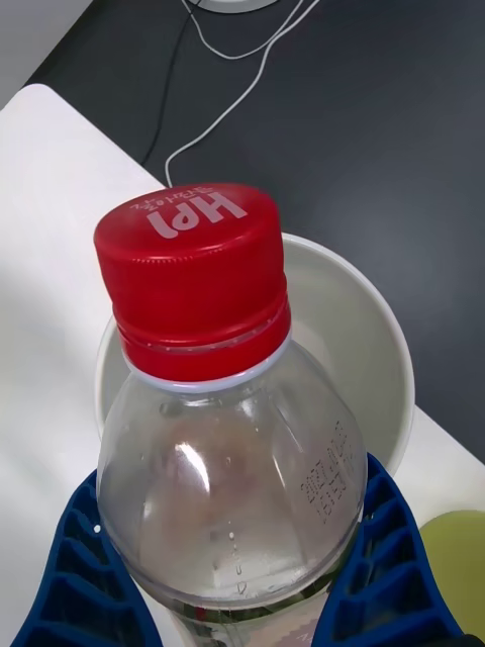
measured depth of the point at [317, 15]	1.3 m
the point at [305, 162] to the point at [376, 61] dist	0.4 m
the point at [393, 270] range from camera	1.2 m
direct distance the point at [446, 89]–the point at [317, 15]	0.5 m
the point at [386, 420] vs the point at [305, 162] nearer camera	the point at [386, 420]
camera-to-point at [446, 89] distance	1.2 m
depth at the point at [204, 104]	1.4 m
